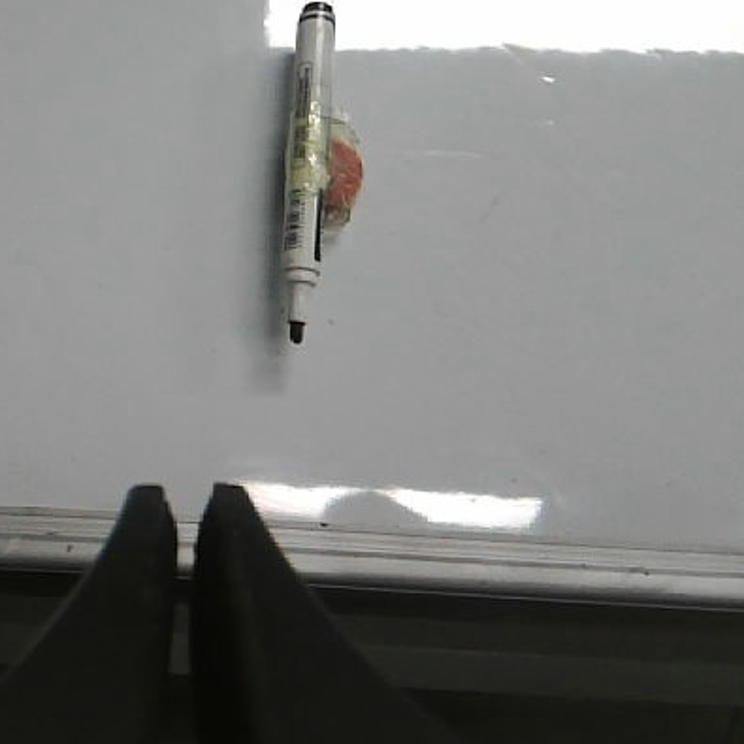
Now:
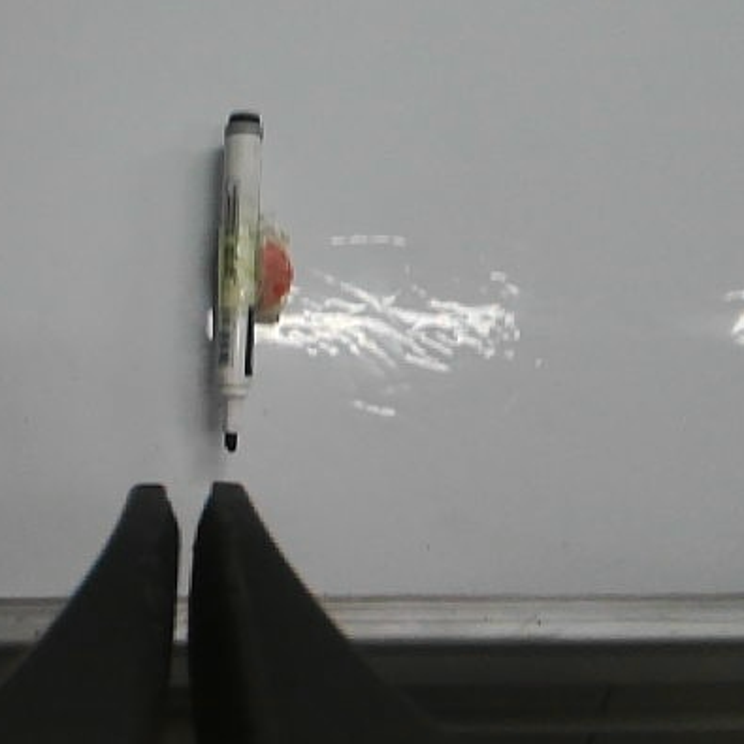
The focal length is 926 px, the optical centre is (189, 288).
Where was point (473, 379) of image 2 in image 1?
[560, 299]
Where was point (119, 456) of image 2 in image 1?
[171, 358]
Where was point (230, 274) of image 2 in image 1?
[300, 154]
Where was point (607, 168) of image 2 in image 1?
[692, 94]
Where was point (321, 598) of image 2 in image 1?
[393, 529]
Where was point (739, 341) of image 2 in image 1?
out of view
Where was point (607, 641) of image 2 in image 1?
[727, 596]
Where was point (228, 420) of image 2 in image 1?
[294, 309]
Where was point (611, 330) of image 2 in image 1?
[708, 255]
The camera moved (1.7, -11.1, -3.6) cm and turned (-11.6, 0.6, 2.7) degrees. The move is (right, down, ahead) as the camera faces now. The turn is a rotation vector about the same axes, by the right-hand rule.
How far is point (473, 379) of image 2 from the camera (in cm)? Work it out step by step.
Match in image 1: (560, 299)
Lens distortion: small
With the camera's turn undone = (560, 299) rotated by (11.6, -0.6, -2.7) degrees = (552, 92)
Disparity in y = 92 - 379 = -287 px
Pixels from centre = 92 - 288 = -196 px
Depth = (focal length * move down - pixels from centre * move ahead) / disparity = (926 * (-11.1) - (-196) * (-3.6)) / (-287) = (-10278.6 - 705.6) / (-287) = -10984.2 / (-287) = 38.3 cm
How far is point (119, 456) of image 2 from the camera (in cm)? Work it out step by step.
Match in image 1: (171, 358)
Lens distortion: small
With the camera's turn undone = (171, 358) rotated by (11.6, -0.6, -2.7) degrees = (160, 171)
Disparity in y = 171 - 456 = -285 px
Pixels from centre = 171 - 288 = -117 px
Depth = (focal length * move down - pixels from centre * move ahead) / disparity = (926 * (-11.1) - (-117) * (-3.6)) / (-285) = (-10278.6 - 421.2) / (-285) = -10699.8 / (-285) = 37.5 cm
